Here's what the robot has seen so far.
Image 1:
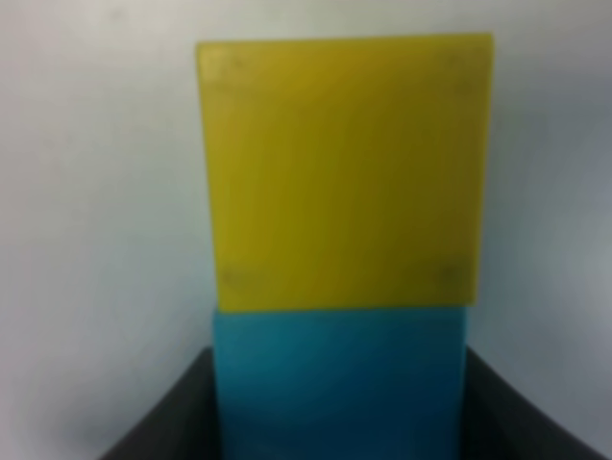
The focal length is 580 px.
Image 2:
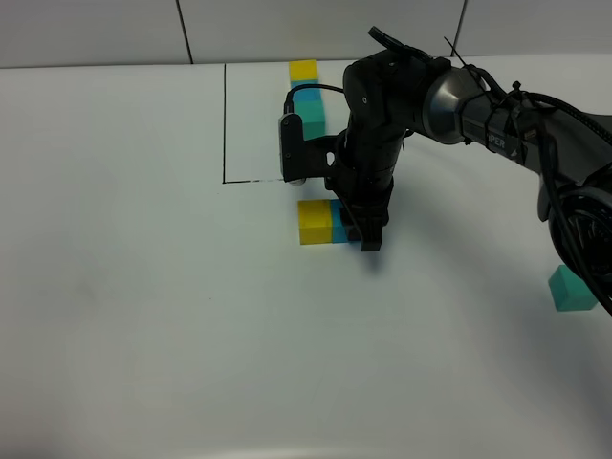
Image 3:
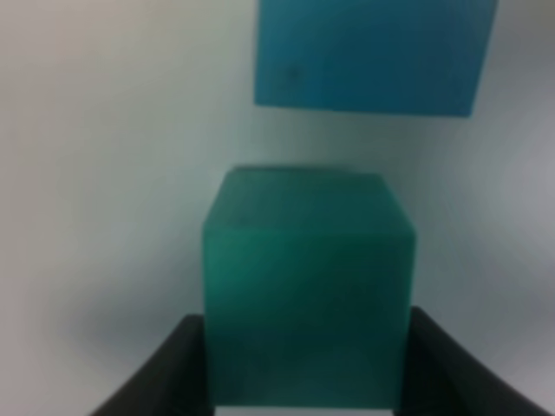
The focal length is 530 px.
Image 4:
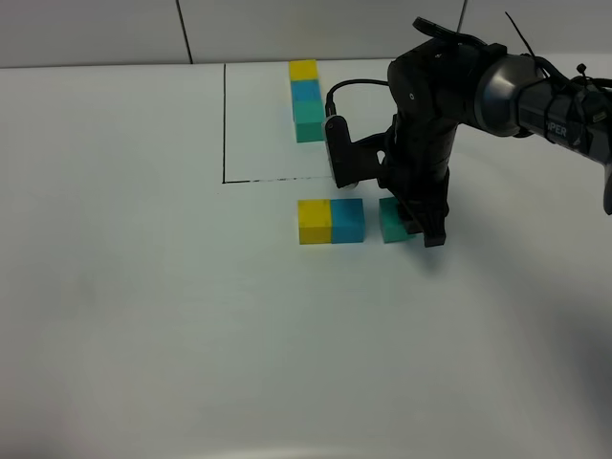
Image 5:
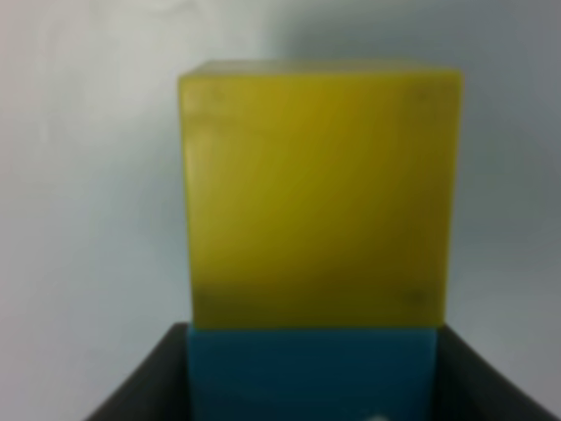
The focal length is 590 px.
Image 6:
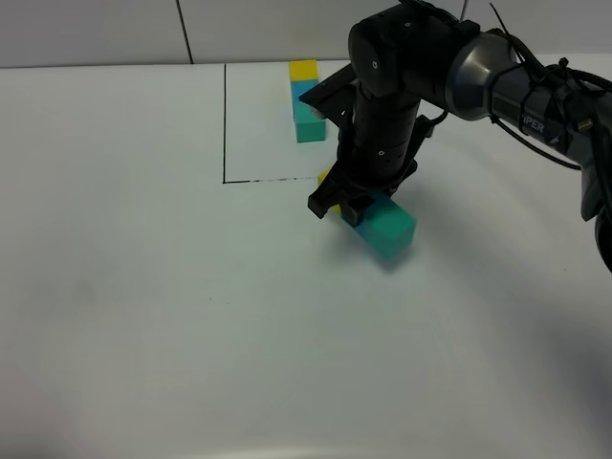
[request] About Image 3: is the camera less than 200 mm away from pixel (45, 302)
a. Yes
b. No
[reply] a
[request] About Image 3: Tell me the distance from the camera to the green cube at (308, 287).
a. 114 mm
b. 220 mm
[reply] a
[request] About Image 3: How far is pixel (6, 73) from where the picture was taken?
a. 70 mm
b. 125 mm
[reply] b
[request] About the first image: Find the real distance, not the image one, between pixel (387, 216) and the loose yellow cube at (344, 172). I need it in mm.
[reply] 10 mm
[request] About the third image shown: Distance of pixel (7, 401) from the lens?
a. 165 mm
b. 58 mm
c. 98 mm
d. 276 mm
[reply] a
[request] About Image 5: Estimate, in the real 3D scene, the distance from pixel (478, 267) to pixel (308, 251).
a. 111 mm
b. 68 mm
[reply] a
